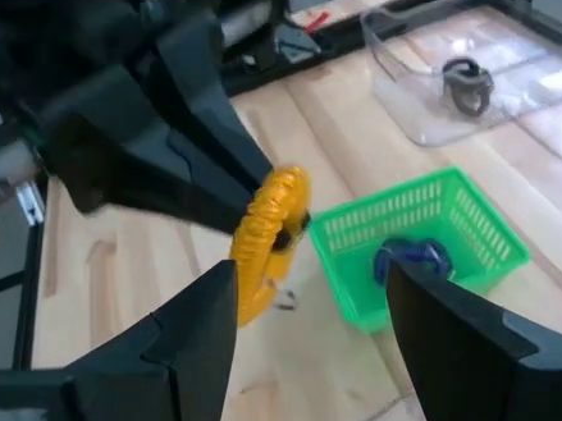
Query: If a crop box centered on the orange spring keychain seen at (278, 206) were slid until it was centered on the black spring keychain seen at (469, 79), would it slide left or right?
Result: Right.
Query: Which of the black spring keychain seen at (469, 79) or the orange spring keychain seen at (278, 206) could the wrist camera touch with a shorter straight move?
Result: The orange spring keychain.
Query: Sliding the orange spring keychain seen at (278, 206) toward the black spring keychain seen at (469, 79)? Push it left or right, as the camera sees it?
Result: Right.
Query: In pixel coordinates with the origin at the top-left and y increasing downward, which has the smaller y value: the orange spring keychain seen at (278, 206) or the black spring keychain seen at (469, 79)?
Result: The black spring keychain.
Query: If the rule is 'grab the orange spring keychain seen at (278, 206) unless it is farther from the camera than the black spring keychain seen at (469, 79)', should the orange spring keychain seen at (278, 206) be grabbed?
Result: Yes.
